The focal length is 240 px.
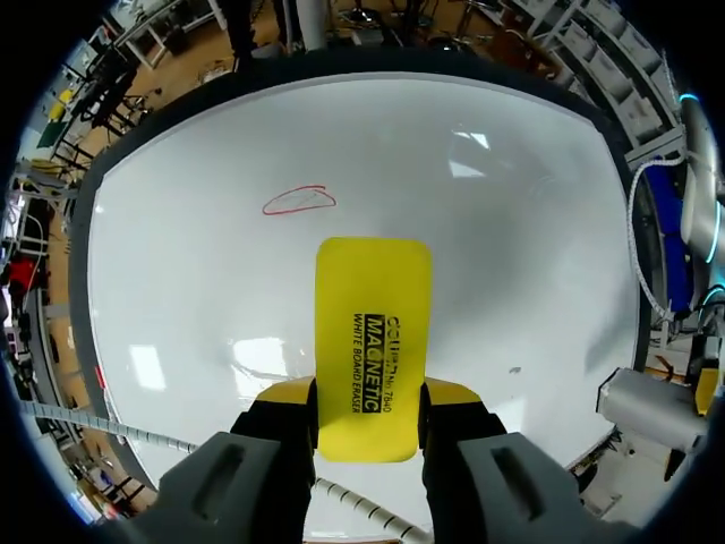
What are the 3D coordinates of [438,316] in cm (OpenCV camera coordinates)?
(5.7, 3.2, 18.6)

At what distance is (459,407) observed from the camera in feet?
0.237

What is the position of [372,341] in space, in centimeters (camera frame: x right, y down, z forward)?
(0.1, 2.5, 9.0)

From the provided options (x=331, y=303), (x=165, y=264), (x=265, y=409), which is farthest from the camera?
(x=165, y=264)

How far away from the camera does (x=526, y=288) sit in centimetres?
19.0

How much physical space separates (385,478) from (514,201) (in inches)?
12.04

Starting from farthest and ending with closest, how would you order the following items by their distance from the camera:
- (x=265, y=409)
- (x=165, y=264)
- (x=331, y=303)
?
1. (x=165, y=264)
2. (x=331, y=303)
3. (x=265, y=409)

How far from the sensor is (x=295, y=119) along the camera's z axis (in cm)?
18.8

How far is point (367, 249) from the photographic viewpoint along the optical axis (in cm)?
9.4

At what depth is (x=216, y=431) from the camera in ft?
0.570

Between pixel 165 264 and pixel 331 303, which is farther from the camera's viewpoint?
pixel 165 264

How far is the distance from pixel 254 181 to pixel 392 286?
0.170m

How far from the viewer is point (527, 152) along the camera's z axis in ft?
0.640

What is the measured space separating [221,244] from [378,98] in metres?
0.207

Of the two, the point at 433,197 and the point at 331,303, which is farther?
the point at 433,197

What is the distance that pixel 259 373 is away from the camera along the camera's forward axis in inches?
7.07

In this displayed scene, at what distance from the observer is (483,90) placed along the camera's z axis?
0.645 feet

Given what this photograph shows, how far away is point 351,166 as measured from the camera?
0.616 feet

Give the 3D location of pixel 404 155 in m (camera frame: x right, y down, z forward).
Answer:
(0.032, -0.107, 0.190)

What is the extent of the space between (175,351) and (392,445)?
8.93 inches

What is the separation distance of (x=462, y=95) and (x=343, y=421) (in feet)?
1.010

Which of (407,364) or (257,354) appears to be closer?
(407,364)

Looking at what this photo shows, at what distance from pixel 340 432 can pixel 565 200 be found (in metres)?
0.307
